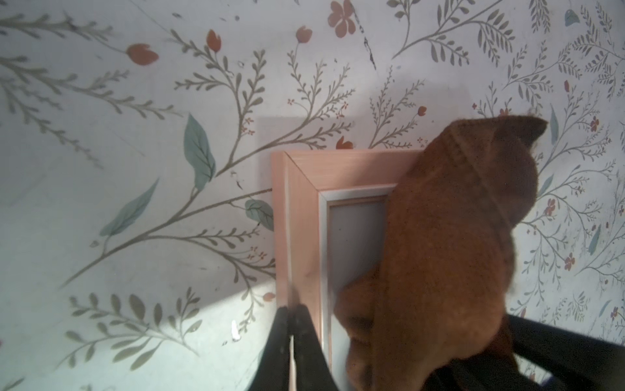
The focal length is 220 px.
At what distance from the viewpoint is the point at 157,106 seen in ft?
0.28

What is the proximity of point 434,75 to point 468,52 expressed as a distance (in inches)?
1.41

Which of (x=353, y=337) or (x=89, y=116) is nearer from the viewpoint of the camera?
(x=89, y=116)

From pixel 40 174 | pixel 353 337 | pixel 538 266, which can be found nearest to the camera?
pixel 40 174

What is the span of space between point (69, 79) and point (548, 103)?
309 millimetres

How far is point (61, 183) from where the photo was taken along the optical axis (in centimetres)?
7.8

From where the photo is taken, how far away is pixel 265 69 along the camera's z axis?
0.10m

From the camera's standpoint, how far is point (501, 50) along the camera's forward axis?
15.9 centimetres

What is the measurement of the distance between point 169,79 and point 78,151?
0.133ft

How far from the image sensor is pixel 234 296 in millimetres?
104

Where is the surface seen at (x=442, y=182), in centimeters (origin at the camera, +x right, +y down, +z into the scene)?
(6.5, -0.5, 10.0)

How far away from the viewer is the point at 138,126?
8.4cm

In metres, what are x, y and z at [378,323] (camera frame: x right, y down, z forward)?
(0.035, 0.055, 0.098)

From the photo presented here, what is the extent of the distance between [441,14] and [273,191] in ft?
0.48

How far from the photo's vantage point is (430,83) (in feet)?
0.45

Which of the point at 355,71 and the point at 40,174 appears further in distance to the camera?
the point at 355,71

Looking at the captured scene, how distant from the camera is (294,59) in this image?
0.332 feet

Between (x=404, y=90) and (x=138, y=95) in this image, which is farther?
(x=404, y=90)

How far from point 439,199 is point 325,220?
51 millimetres

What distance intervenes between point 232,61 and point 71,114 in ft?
0.20

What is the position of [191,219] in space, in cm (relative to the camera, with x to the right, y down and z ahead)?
(-4.6, 1.0, 9.4)

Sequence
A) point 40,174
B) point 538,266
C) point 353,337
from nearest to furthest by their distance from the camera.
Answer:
point 40,174 < point 353,337 < point 538,266

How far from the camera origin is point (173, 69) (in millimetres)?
85
